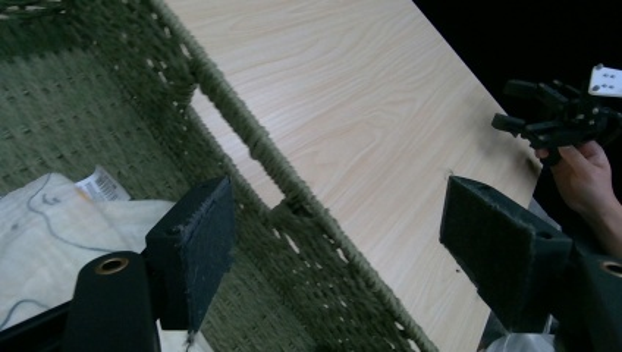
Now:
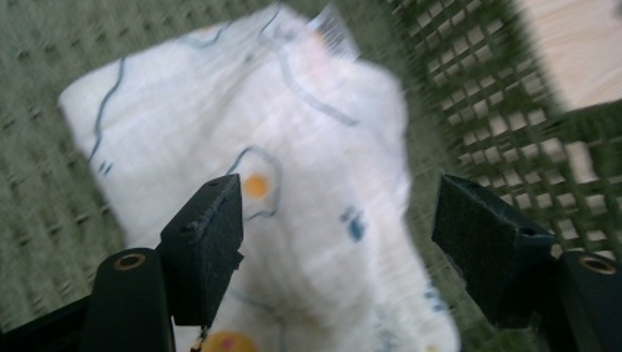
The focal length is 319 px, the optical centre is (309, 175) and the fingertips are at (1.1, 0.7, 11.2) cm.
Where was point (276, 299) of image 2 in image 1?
out of view
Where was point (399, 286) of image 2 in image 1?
out of view
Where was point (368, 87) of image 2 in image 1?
[148, 217]
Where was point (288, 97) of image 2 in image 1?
[55, 250]
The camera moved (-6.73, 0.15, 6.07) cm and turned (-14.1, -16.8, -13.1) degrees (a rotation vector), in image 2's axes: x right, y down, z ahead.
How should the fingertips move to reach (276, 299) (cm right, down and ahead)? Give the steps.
In image 1: out of view, so can't triangulate
Depth ≈ 12.8 cm
Right of the camera = (x − centre x) × depth / focal length = (276 − 309) × 12.8 / 319 = -1.3 cm
Down from the camera = (y − centre y) × depth / focal length = (299 − 175) × 12.8 / 319 = 5.0 cm
Offset = (right, down, depth) − fingertips = (-1.3, 5.0, 12.8) − (1.1, 0.7, 11.2) = (-2.4, 4.3, 1.6) cm
Between the fingers? no
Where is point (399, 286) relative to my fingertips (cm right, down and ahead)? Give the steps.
In image 1: out of view, so can't triangulate
Depth ≈ 14.0 cm
Right of the camera = (x − centre x) × depth / focal length = (399 − 309) × 14.0 / 319 = 3.9 cm
Down from the camera = (y − centre y) × depth / focal length = (286 − 175) × 14.0 / 319 = 4.9 cm
Offset = (right, down, depth) − fingertips = (3.9, 4.9, 14.0) − (1.1, 0.7, 11.2) = (2.8, 4.2, 2.8) cm
Between the fingers? no
